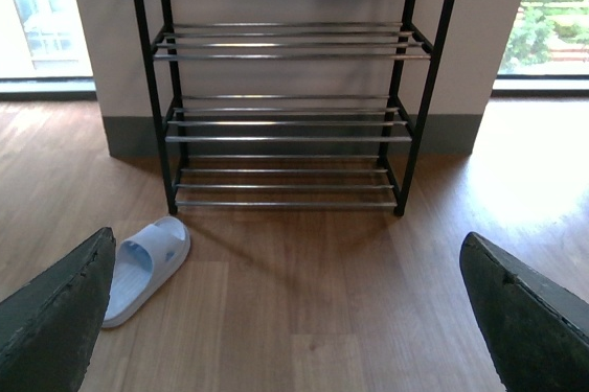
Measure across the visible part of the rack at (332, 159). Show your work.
Physical size ~ 47.3 cm
Opposite edges: (143, 56), (441, 55)
Size in pixels = sqrt((441 - 143)**2 + (56 - 55)**2) = 298 px
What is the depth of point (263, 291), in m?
0.72
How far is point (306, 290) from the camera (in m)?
0.72
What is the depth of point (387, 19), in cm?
83.5
